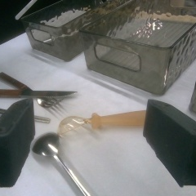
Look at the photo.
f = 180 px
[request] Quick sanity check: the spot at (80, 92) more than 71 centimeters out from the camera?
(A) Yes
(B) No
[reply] B
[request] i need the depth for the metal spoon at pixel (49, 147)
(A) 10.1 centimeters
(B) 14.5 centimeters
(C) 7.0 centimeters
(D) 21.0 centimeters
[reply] D
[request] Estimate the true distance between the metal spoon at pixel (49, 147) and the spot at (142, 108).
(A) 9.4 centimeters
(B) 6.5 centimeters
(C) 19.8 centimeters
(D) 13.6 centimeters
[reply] D
